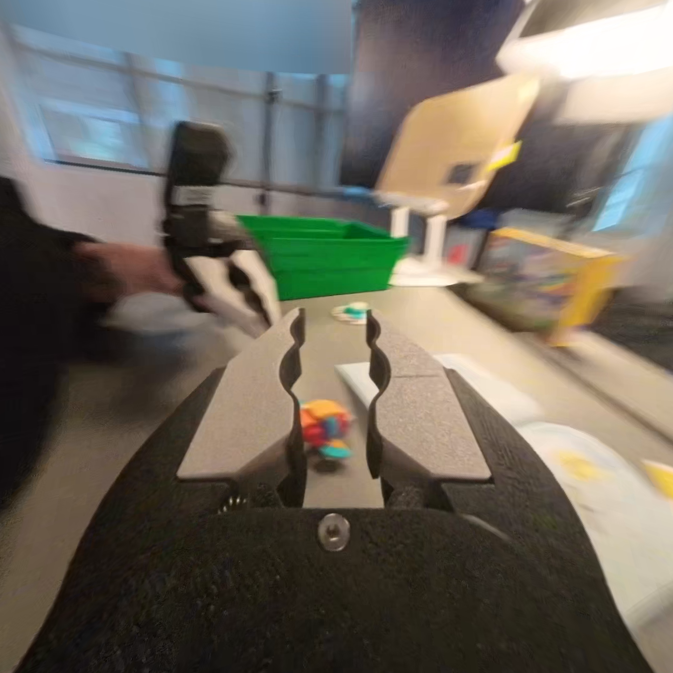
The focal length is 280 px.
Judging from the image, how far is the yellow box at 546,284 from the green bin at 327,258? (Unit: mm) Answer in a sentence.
Taking depth into account, the yellow box at 546,284 and the green bin at 327,258 are 347 millimeters apart.
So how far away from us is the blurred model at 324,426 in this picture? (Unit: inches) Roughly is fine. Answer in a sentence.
Looking through the camera, the blurred model at 324,426 is about 9 inches away.
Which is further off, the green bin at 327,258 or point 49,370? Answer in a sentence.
Between point 49,370 and the green bin at 327,258, the one that lies farther from the camera is the green bin at 327,258.
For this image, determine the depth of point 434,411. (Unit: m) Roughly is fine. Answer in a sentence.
The z-distance from the camera to point 434,411 is 0.08 meters.
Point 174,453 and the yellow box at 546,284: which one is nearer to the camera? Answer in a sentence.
In this photo, of point 174,453 and the yellow box at 546,284, the one closer to the camera is point 174,453.
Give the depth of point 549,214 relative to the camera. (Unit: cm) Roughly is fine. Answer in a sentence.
In this image, the depth of point 549,214 is roughly 173 centimeters.
